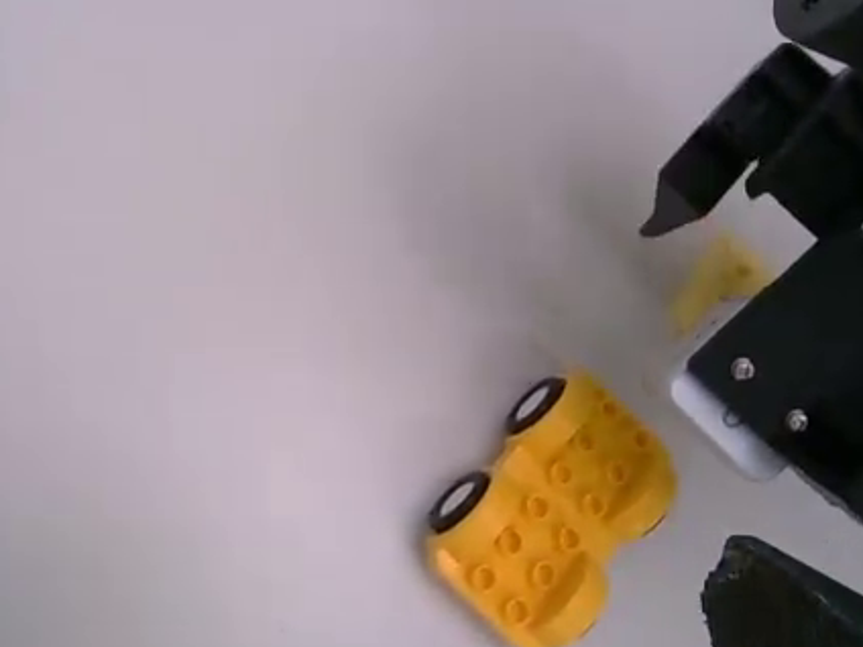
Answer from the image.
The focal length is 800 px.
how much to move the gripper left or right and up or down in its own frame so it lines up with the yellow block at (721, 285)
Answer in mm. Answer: Go 166 mm right and 69 mm down.
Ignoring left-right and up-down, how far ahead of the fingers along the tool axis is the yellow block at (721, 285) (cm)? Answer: 22.7 cm along the approach axis.
